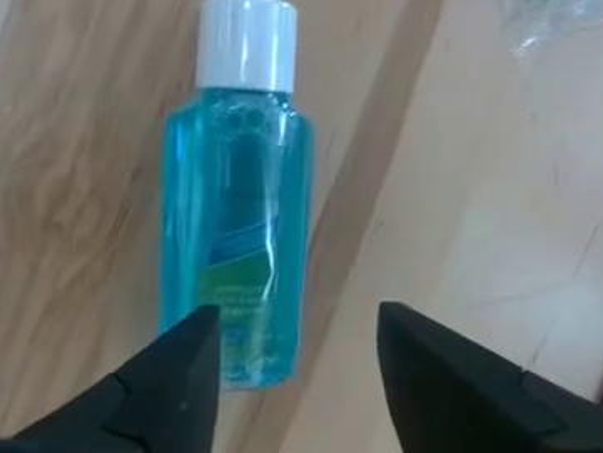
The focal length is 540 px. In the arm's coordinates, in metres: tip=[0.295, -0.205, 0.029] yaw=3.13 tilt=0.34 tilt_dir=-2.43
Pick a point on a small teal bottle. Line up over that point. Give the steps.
Small teal bottle: pixel (238, 204)
Spot straight below the gripper: (279, 296)
Gap right in the picture ≈ -0.010 m
Gap up in the picture ≈ 0.022 m
Picture right, in the arm's axes = (cos(yaw), sin(yaw)) = (cos(3.13), sin(3.13)) = (-1.000, 0.012)
Picture up, in the arm's axes = (-sin(yaw), cos(yaw)) = (-0.012, -1.000)
Move = gap right × picture right + gap up × picture up = -0.010 × (-1.000, 0.012) + 0.022 × (-0.012, -1.000) = (0.010, -0.022) m
Target = tip + move = (0.295, -0.205) + (0.010, -0.022) = (0.305, -0.227) m
Length of the move = √(0.010² + (-0.022)²) = 0.024 m
Lined up to begin with (within 0.02 m)? 0.024 ≥ 0.02, so no
